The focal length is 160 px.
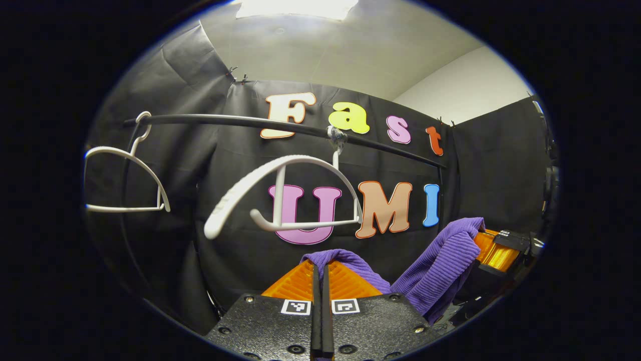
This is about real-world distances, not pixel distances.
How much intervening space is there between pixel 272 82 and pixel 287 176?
0.70 m

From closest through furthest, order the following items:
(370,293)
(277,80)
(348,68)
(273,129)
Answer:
(370,293), (273,129), (277,80), (348,68)

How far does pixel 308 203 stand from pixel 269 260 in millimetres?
323

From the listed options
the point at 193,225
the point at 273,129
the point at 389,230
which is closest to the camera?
the point at 273,129

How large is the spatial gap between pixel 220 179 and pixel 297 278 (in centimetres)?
63.0

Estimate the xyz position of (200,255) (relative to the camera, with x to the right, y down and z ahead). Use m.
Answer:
(-0.518, 0.354, 0.479)

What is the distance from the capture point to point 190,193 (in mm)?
475

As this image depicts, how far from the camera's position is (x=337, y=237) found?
0.65 m

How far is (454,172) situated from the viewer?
0.72m

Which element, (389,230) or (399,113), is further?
(399,113)

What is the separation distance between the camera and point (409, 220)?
0.72 m

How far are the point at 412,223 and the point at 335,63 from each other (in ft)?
6.97

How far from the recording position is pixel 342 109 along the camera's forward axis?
783 mm

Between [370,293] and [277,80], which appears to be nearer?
[370,293]

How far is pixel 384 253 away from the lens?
66.2cm

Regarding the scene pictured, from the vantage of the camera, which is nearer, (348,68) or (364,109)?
(364,109)

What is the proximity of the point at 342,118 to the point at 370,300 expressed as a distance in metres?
0.84

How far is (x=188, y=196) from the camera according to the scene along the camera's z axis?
46.4cm

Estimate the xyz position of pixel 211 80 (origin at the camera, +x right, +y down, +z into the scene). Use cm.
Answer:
(-52.2, -55.7, 47.1)

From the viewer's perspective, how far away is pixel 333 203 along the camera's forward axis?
2.161 feet

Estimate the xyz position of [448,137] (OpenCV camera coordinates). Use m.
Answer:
(0.917, -0.373, 0.823)

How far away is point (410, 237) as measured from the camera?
69.8 cm

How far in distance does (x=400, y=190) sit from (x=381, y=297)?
2.483 ft
